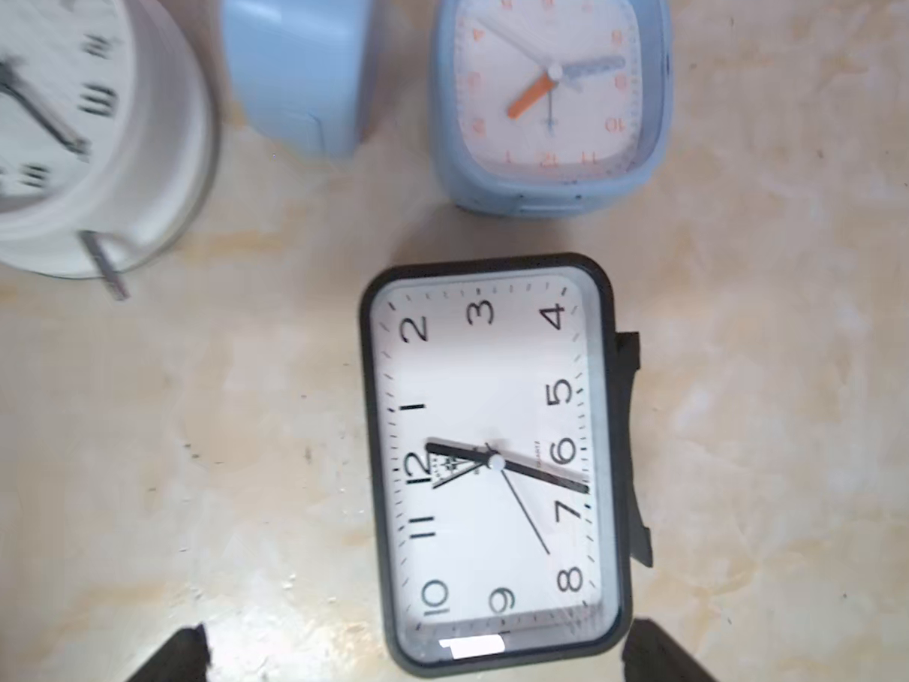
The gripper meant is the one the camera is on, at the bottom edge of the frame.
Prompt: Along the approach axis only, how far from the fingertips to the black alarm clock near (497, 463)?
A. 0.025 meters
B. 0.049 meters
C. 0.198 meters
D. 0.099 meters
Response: D

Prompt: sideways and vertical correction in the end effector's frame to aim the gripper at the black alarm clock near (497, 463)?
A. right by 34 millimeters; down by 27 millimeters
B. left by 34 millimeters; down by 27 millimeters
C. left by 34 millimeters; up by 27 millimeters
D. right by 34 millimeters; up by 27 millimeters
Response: A

